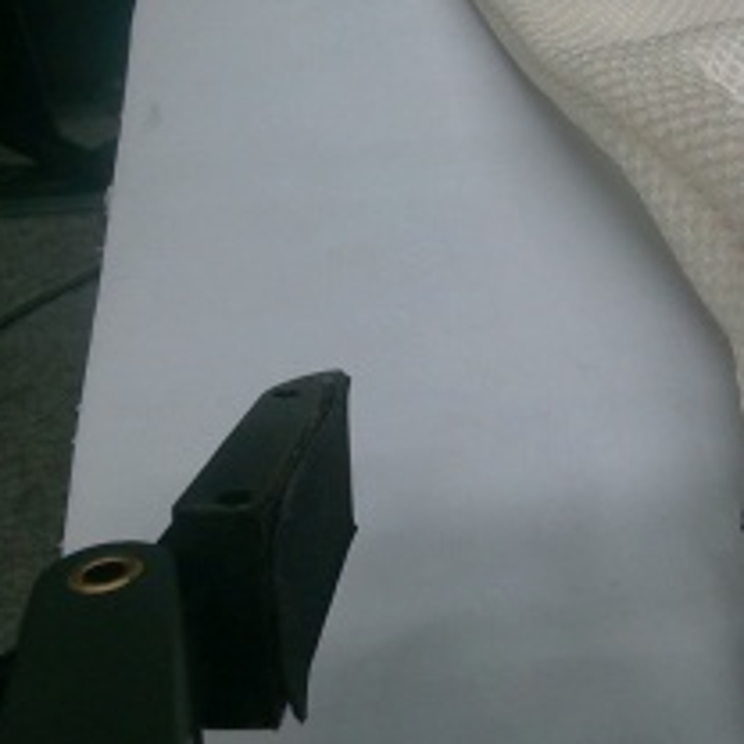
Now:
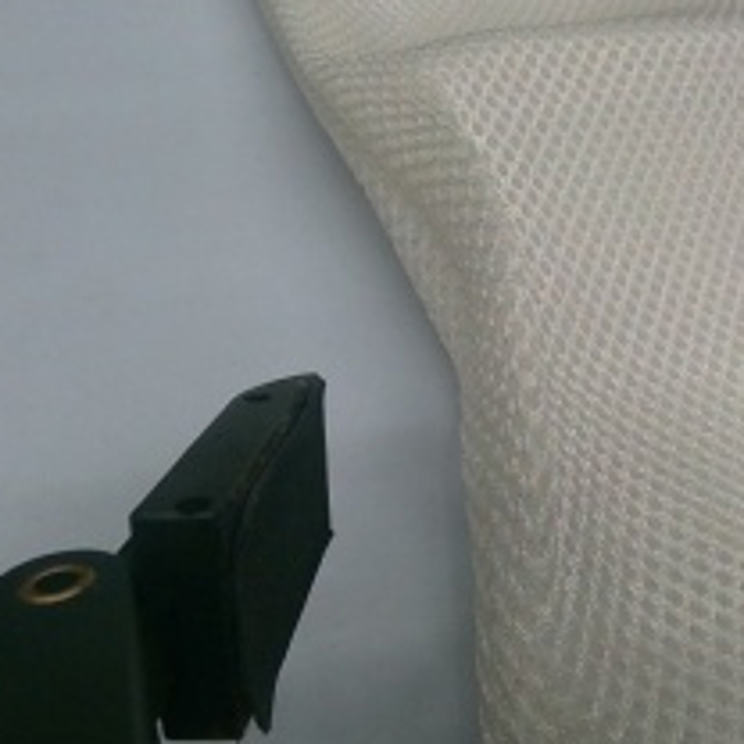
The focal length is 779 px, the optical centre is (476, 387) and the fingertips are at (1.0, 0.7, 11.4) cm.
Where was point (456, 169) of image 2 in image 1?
[731, 135]
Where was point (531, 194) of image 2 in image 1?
out of view
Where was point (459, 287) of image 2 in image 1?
[741, 263]
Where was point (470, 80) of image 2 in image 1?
[728, 60]
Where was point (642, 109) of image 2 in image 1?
out of view
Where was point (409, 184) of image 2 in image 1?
[678, 153]
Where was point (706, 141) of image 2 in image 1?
out of view
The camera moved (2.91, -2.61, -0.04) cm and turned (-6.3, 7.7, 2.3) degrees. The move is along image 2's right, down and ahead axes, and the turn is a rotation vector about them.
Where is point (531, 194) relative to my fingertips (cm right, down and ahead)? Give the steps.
Match in image 1: out of view, so can't triangulate
Depth by eye ≈ 18.4 cm
Right of the camera = (x - centre x) × depth / focal length = (531 - 476) × 18.4 / 779 = 1.3 cm
Down from the camera = (y - centre y) × depth / focal length = (194 - 387) × 18.4 / 779 = -4.6 cm
Offset = (right, down, depth) - fingertips = (1.3, -4.6, 18.4) - (1.0, 0.7, 11.4) = (0.3, -5.3, 7.0) cm
Would the fingertips close on that exact spot? no
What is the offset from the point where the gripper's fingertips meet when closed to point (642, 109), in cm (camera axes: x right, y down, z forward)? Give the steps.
Match in image 1: out of view, so can't triangulate
Depth by eye ≈ 19.7 cm
Right of the camera = (x - centre x) × depth / focal length = (642 - 476) × 19.7 / 779 = 4.2 cm
Down from the camera = (y - centre y) × depth / focal length = (109 - 387) × 19.7 / 779 = -7.0 cm
Offset = (right, down, depth) - fingertips = (4.2, -7.0, 19.7) - (1.0, 0.7, 11.4) = (3.2, -7.7, 8.3) cm
Would the fingertips close on that exact spot? no
